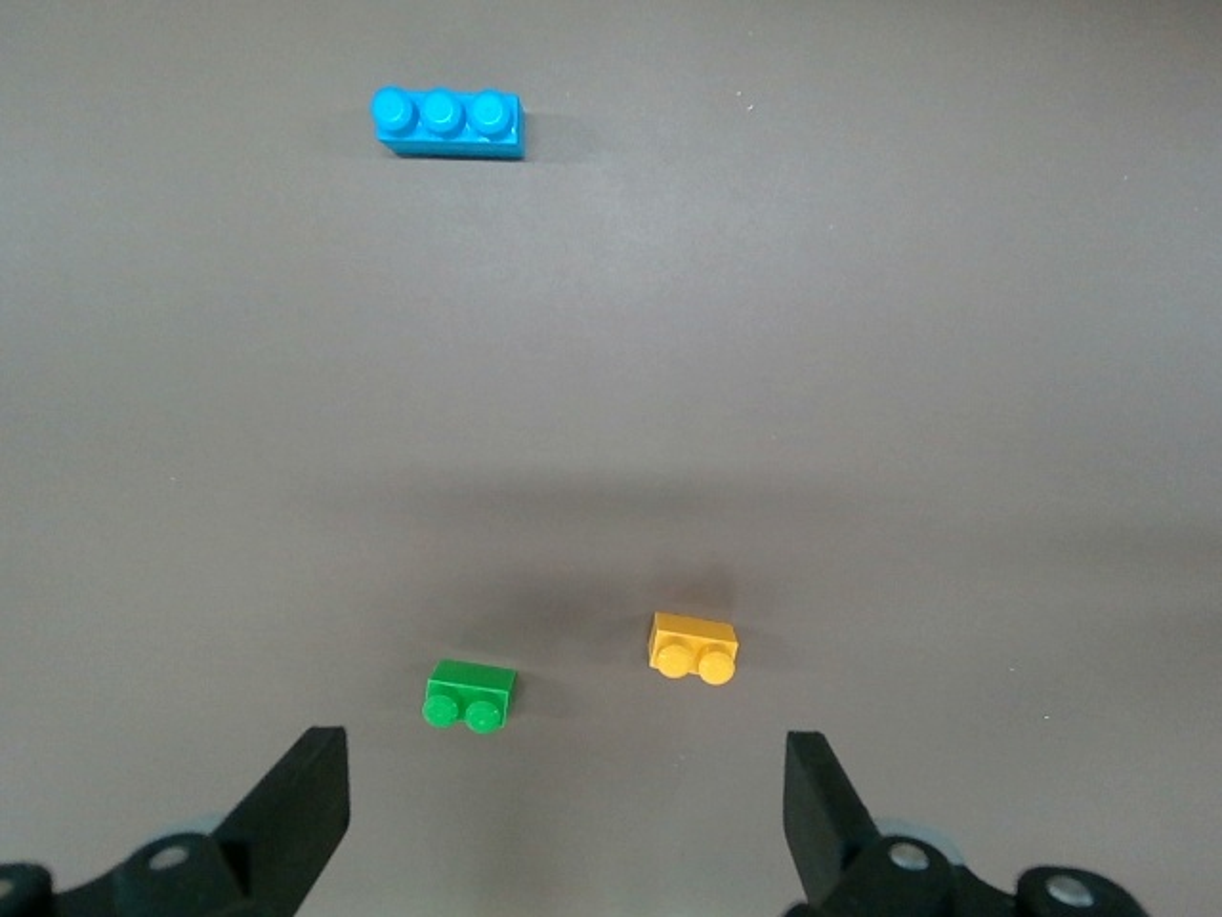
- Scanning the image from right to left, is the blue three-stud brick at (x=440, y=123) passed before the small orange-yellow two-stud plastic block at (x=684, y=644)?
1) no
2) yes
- 1)
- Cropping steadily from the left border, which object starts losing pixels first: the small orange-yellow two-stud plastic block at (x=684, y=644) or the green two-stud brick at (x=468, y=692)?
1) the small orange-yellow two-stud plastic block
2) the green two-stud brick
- 2)
